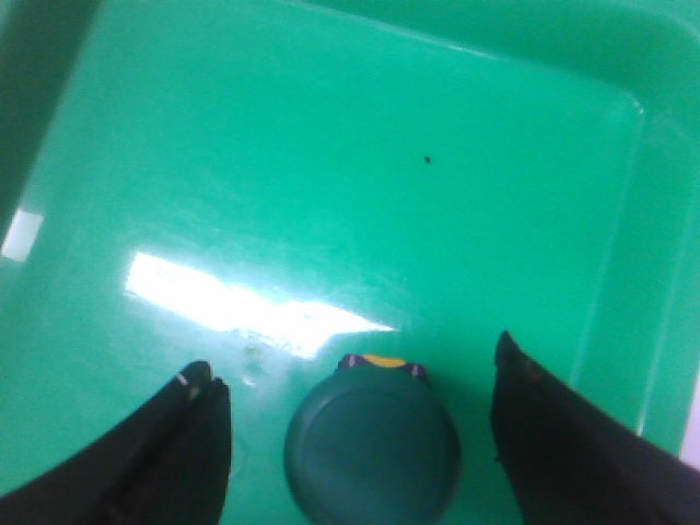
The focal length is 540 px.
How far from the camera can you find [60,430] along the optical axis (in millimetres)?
197

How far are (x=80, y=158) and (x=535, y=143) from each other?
0.580 ft

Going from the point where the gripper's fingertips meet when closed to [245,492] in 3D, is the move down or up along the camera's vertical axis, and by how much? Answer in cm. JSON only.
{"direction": "down", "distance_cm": 5.3}

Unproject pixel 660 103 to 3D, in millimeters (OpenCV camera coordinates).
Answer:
(112, -52, 194)

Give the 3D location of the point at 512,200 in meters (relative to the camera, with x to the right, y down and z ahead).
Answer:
(0.062, -0.018, 0.203)

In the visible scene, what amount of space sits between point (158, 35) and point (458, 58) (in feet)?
0.40

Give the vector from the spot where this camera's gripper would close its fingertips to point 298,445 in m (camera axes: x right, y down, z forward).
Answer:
(-0.014, 0.011, 0.001)

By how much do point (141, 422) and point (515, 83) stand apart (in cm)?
18.4

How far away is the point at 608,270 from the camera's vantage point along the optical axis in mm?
193

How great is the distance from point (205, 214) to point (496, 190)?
0.11 meters

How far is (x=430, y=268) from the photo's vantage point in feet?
0.66

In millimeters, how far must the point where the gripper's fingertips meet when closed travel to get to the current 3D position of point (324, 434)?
11

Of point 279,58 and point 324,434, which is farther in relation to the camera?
point 279,58

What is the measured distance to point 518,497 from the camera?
0.10 m

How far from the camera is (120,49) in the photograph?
221 millimetres

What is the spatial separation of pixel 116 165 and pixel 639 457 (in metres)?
0.20

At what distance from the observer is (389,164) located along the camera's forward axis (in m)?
0.21

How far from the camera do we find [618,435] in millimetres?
80

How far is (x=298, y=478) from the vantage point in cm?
11.6

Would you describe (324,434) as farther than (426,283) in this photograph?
No

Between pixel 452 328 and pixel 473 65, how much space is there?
10.3 cm

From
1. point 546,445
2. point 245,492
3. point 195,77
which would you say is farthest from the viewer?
point 195,77

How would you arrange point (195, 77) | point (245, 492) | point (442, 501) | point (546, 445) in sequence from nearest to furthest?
point (546, 445)
point (442, 501)
point (245, 492)
point (195, 77)

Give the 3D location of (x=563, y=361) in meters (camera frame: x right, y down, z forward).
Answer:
(0.077, 0.039, 0.192)

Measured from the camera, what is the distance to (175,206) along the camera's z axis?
208mm

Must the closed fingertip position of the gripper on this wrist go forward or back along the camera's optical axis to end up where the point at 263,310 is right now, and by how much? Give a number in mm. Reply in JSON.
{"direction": "forward", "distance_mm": 84}
